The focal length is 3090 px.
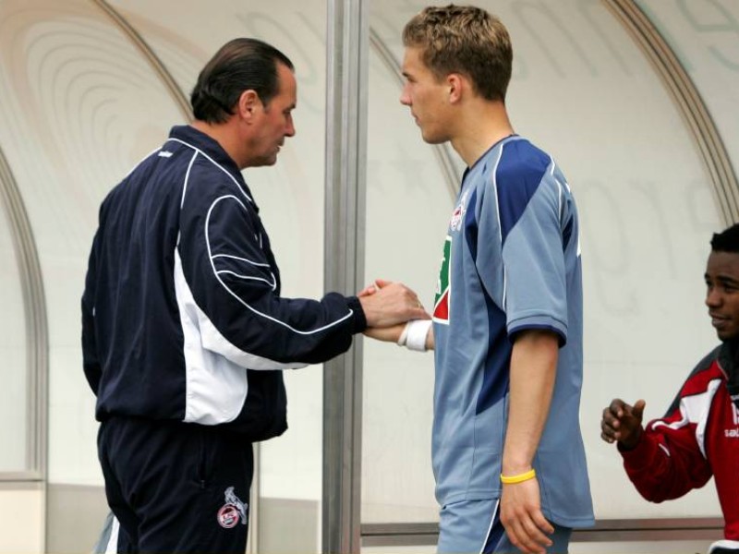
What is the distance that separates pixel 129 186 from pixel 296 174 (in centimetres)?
417

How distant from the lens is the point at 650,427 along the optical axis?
10008mm

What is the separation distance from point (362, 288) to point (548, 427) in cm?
316

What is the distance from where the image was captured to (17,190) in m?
15.8

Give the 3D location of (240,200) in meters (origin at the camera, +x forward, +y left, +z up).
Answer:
(7.81, 0.33, 0.19)

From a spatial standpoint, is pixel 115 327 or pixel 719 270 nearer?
pixel 115 327

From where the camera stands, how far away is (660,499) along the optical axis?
9.98 m

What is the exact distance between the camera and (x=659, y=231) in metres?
11.9

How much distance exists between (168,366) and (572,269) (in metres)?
1.33

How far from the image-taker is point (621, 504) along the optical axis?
37.8 ft

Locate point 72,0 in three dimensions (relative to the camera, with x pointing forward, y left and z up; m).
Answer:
(14.04, 1.35, 1.26)

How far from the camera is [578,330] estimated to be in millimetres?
6840

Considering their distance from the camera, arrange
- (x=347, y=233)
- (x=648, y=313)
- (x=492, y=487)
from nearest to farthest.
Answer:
(x=492, y=487) → (x=347, y=233) → (x=648, y=313)

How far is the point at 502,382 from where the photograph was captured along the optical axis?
21.8 feet

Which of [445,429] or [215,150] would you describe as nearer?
[445,429]

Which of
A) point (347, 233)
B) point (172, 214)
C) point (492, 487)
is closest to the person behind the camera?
point (492, 487)

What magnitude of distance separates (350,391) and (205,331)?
2.28 m

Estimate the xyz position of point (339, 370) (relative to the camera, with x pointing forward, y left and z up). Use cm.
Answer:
(988, 10, -30)

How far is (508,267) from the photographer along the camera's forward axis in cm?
650

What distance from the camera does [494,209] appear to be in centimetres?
661

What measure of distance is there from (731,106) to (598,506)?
1654mm

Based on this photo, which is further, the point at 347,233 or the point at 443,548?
the point at 347,233

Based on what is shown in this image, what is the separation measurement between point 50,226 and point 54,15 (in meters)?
1.80
